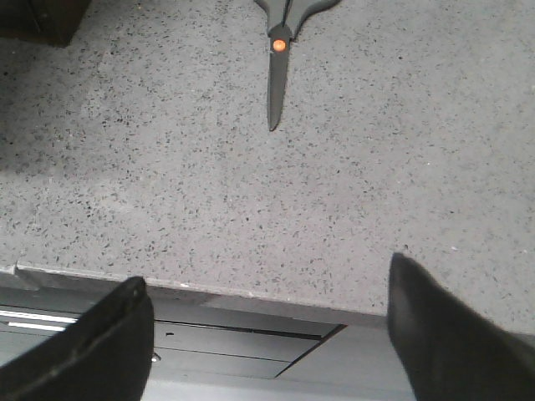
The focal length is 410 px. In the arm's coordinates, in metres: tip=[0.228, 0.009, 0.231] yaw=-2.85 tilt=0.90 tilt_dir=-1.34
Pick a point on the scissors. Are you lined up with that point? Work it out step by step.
Scissors: at (287, 14)
Where the gripper would land if lowered straight down: (258, 367)
Gap right in the image ≈ 0.025 m
Gap up in the image ≈ 0.277 m
Image right, in the arm's axes = (cos(yaw), sin(yaw)) = (cos(-2.85), sin(-2.85)) = (-0.958, -0.287)
Image up, in the arm's axes = (-sin(yaw), cos(yaw)) = (0.287, -0.958)
Move = gap right × image right + gap up × image up = 0.025 × (-0.958, -0.287) + 0.277 × (0.287, -0.958) = (0.056, -0.273) m
Target = tip + move = (0.228, 0.009) + (0.056, -0.273) = (0.284, -0.264) m
Length of the move = √(0.056² + (-0.273)²) = 0.279 m
Lined up (within 0.02 m)? 0.279 ≥ 0.02, so no
